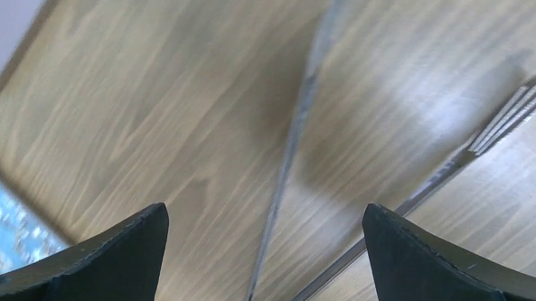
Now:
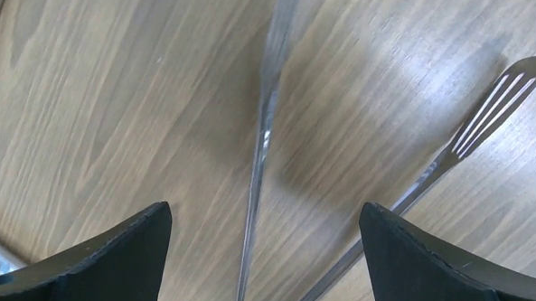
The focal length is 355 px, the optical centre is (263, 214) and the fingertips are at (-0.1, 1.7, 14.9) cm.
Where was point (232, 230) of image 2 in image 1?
[255, 210]
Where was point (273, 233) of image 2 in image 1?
[294, 215]
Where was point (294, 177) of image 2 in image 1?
[321, 163]
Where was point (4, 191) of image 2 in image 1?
[42, 152]
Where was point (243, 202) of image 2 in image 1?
[270, 183]
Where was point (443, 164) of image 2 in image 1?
[460, 162]
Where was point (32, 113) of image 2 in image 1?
[81, 81]
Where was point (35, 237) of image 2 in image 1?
[64, 200]
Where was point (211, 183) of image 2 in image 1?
[242, 162]
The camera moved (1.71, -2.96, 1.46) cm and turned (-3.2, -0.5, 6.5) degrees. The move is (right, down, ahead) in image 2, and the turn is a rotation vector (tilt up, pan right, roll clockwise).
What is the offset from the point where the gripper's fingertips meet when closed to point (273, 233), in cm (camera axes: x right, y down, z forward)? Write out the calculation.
In image 1: (294, 215)
Lens distortion: small
With the camera's turn undone = (294, 215) rotated by (3.2, 0.5, -6.5) degrees = (296, 191)
Shift in y = 191 - 233 = -42 px
Pixels from centre = 191 - 214 = -23 px
Depth = (focal length * move down - pixels from centre * move ahead) / shift = (355 * (-2.96) - (-23) * 1.46) / (-42) = (-1050.8 - (-33.58)) / (-42) = -1017.22 / (-42) = 24.2 cm
Right of the camera = (x - centre x) * depth / focal length = (273 - 263) * 24.2 / 355 = 0.7 cm
Down from the camera = (y - centre y) * depth / focal length = (233 - 214) * 24.2 / 355 = 1.3 cm
Offset = (right, down, depth) - fingertips = (0.7, 1.3, 24.2) - (-0.1, 1.7, 14.9) = (0.8, -0.4, 9.3) cm
Between the fingers? no
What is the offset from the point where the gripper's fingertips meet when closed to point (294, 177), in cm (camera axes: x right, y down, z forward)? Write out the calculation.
In image 1: (321, 163)
Lens distortion: small
With the camera's turn undone = (321, 163) rotated by (3.2, 0.5, -6.5) degrees = (317, 136)
Shift in y = 136 - 177 = -41 px
Pixels from centre = 136 - 214 = -78 px
Depth = (focal length * move down - pixels from centre * move ahead) / shift = (355 * (-2.96) - (-78) * 1.46) / (-41) = (-1050.8 - (-113.88)) / (-41) = -936.92 / (-41) = 22.9 cm
Right of the camera = (x - centre x) * depth / focal length = (294 - 263) * 22.9 / 355 = 2.0 cm
Down from the camera = (y - centre y) * depth / focal length = (177 - 214) * 22.9 / 355 = -2.4 cm
Offset = (right, down, depth) - fingertips = (2.0, -2.4, 22.9) - (-0.1, 1.7, 14.9) = (2.1, -4.1, 8.0) cm
Between the fingers? no
